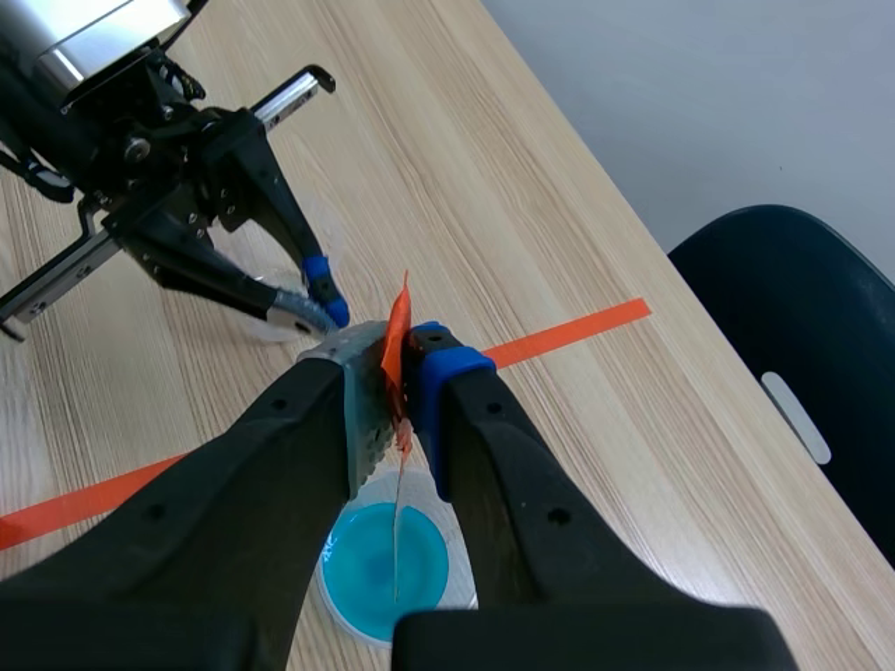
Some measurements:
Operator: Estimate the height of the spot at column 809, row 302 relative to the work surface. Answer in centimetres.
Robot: 2.9 cm.
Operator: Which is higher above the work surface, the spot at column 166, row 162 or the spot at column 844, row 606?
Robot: The spot at column 166, row 162.
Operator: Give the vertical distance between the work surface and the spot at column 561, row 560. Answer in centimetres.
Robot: 34.6 cm.
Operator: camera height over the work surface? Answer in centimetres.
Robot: 40.5 cm.
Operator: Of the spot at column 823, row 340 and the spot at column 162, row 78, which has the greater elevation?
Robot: The spot at column 162, row 78.
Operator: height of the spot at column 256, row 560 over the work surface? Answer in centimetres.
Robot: 31.8 cm.
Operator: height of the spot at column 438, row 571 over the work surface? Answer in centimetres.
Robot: 2.0 cm.
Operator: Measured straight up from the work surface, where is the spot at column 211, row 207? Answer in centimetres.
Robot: 20.3 cm.
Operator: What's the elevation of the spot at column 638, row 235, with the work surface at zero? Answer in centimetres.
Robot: 0.0 cm.
